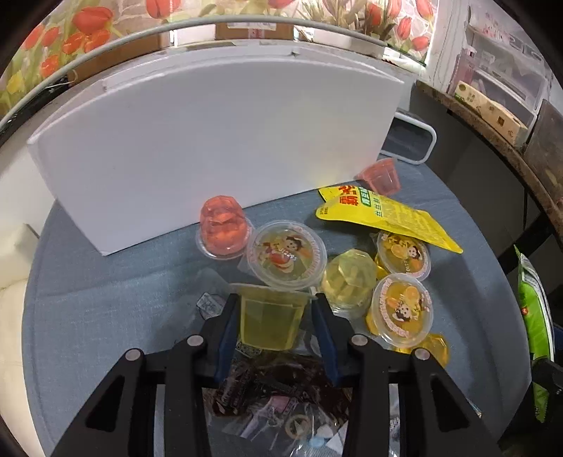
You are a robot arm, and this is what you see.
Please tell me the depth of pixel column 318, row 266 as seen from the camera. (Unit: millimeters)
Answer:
The camera depth at pixel column 318, row 266 is 121 mm.
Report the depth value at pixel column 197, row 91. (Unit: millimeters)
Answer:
The camera is separated from pixel column 197, row 91 by 88 mm.
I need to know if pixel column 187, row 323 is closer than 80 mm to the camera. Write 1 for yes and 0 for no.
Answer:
0
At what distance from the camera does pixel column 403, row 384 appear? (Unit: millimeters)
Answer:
The estimated depth of pixel column 403, row 384 from the camera is 60 mm.
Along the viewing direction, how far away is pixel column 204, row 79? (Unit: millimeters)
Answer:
Relative to the camera, pixel column 204, row 79 sits at a depth of 84 mm.
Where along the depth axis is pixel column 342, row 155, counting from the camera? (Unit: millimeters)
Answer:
The distance between the camera and pixel column 342, row 155 comes out to 177 mm.
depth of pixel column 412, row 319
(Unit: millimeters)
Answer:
Along the camera's viewing axis, pixel column 412, row 319 is 103 mm out.
